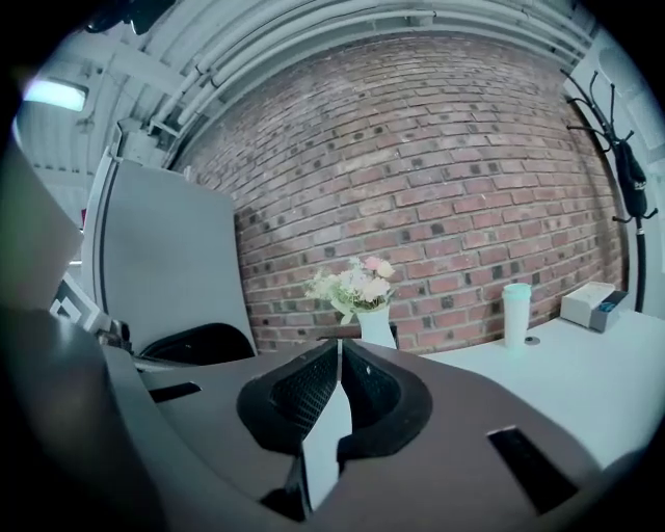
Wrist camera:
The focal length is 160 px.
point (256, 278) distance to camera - 66.2 cm
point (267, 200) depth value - 63.0 cm
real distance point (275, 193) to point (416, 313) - 70.9 cm
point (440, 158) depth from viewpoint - 41.6 cm
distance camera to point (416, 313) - 46.5 cm
